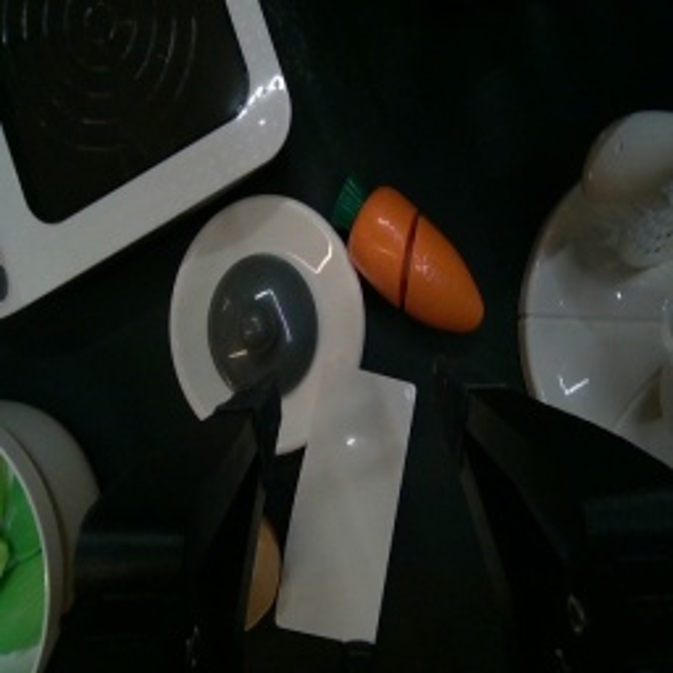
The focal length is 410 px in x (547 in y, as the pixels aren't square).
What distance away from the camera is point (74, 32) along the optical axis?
203mm

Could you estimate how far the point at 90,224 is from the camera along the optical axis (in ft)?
0.642

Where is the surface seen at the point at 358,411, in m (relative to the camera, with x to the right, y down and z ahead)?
(0.011, 0.030, 0.218)

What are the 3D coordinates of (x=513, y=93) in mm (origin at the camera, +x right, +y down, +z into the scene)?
(97, -100, 226)

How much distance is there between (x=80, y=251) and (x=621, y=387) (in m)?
0.279

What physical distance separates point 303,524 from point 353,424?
47 mm

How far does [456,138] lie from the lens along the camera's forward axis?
225 mm

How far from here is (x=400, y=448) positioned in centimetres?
21.7

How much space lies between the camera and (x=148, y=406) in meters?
0.216

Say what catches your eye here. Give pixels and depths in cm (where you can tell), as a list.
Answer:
- white round disc [335,301]: 21.4 cm
- white card [358,500]: 21.7 cm
- scale [132,106]
- carrot [421,256]: 19.9 cm
- white plate [619,264]

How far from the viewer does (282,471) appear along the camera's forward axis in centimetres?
21.9

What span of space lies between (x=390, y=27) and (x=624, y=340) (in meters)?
0.180

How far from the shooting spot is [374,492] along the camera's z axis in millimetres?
216

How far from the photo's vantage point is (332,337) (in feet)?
0.711

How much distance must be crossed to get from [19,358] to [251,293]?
130 millimetres
